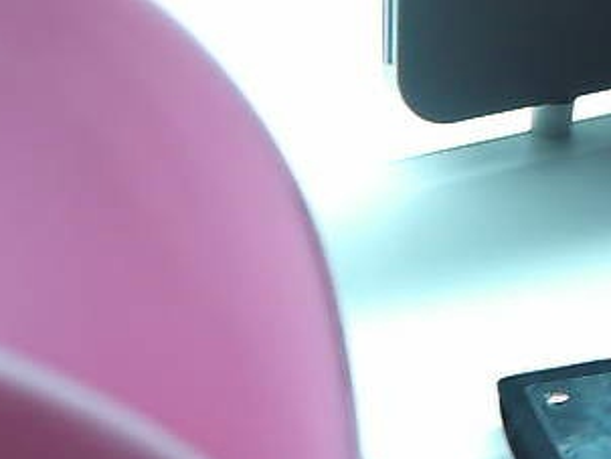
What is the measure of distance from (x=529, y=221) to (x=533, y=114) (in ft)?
0.311

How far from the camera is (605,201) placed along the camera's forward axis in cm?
44.5

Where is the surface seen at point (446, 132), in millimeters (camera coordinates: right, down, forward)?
(79, -55, 518)

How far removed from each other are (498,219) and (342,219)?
2.91 inches

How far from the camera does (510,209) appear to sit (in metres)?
0.444

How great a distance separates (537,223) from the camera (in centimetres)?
43.3

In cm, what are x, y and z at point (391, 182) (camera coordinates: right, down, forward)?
(4.4, -2.4, 47.3)

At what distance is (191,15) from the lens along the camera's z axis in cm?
70.6

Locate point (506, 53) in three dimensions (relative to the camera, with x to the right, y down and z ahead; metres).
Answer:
(0.102, -0.089, 0.467)

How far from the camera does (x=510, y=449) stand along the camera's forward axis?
30.7 cm

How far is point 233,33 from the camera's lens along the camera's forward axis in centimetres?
66.8

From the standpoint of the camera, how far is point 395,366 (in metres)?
0.353

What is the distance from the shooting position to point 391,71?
459 mm

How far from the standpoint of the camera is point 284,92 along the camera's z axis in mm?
575
